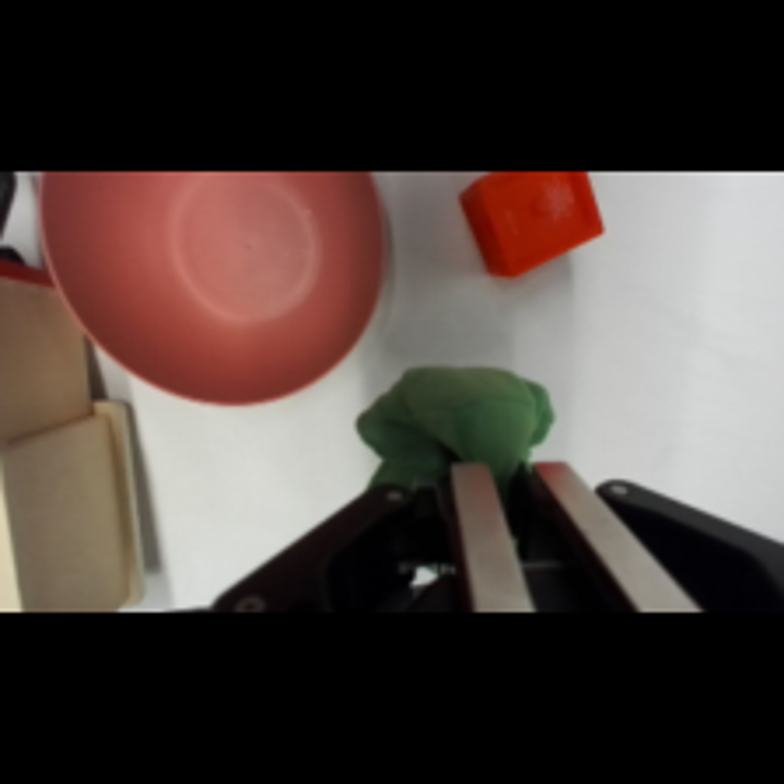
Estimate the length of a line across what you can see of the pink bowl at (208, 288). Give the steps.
Real size ≈ 16.7 cm
Edge pixels: (61, 288), (379, 288)
Size in the image = 379 - 61 = 318 px
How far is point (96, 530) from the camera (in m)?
0.273
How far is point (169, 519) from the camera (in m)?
0.329
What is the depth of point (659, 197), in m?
0.278
